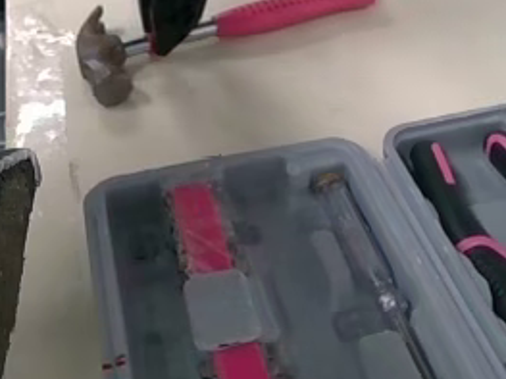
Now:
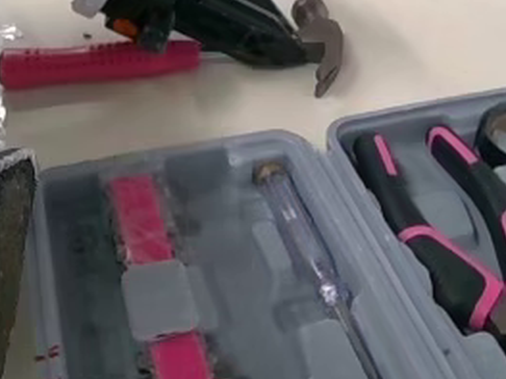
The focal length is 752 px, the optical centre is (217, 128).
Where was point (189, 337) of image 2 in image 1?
[251, 347]
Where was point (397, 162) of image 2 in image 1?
[455, 170]
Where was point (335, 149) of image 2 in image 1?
[392, 157]
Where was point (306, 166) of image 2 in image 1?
[364, 174]
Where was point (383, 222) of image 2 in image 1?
[442, 232]
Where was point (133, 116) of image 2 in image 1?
[190, 122]
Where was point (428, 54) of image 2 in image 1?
[484, 57]
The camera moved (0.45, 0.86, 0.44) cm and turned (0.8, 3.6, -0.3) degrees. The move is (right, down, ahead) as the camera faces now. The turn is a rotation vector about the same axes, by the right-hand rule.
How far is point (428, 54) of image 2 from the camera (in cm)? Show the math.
In image 1: (484, 57)
Lens distortion: small
Without the rotation = (484, 57) rotated by (-0.8, -3.6, 0.3) degrees = (432, 70)
Shift in y = 70 − 54 = 16 px
Pixels from centre = 70 − 128 = -58 px
Depth = (focal length × move down − pixels from centre × move ahead) ÷ shift = (752 × 0.86 − (-58) × 0.44) ÷ 16 = (646.72 − (-25.52)) ÷ 16 = 672.24 ÷ 16 = 42.0 cm
